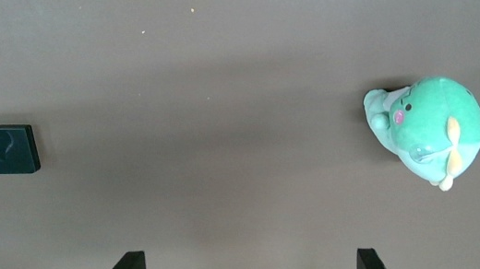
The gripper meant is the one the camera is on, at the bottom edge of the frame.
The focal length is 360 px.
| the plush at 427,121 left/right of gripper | right |
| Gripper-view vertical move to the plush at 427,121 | up |
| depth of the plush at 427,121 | 0.39 m |
